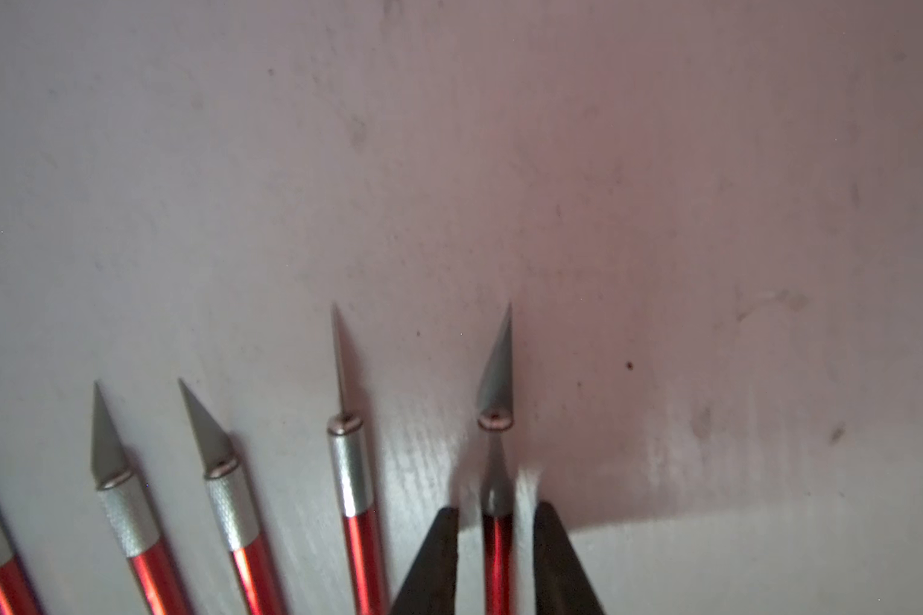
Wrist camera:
Hey, is the blade at <213, 442> within 5.2 inches of your fingertips right now? Yes or no? yes
